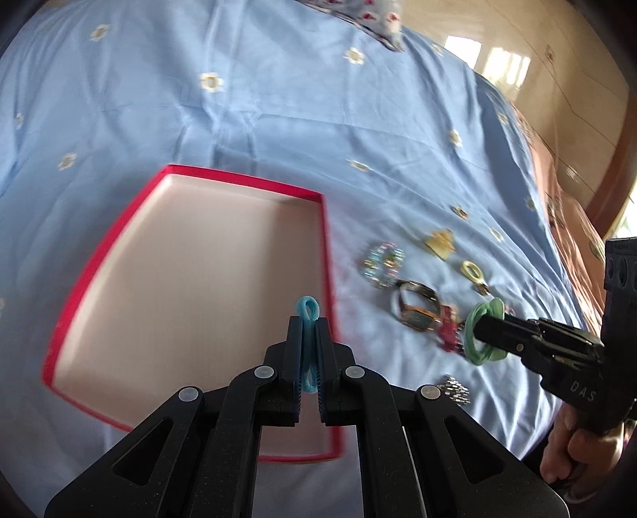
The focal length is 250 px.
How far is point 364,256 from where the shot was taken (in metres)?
0.281

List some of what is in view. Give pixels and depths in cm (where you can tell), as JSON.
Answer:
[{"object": "blue hair tie", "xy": [307, 315]}, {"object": "red box", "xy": [323, 255], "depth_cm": 24.3}, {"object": "green hair tie", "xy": [483, 335]}]

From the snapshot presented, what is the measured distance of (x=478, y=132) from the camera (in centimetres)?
52.8

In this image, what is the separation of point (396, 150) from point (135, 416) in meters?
0.589

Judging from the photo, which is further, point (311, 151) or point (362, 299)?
point (311, 151)

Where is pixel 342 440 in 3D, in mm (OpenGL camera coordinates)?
(26, -128, -141)

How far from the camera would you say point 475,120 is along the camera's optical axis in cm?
51.7

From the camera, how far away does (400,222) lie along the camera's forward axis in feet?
1.079

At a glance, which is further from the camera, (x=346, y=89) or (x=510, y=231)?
(x=510, y=231)

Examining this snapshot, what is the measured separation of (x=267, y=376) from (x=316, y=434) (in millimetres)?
104

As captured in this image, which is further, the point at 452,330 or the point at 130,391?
the point at 452,330

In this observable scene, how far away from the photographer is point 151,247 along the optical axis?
0.686 feet

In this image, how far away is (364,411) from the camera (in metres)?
0.062

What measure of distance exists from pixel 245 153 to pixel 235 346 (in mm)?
317

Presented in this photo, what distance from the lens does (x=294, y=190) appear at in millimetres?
300

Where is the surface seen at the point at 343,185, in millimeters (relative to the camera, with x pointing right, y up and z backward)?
(54, 113, -348)

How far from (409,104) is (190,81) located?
1.592 ft

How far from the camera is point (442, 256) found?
0.999 ft
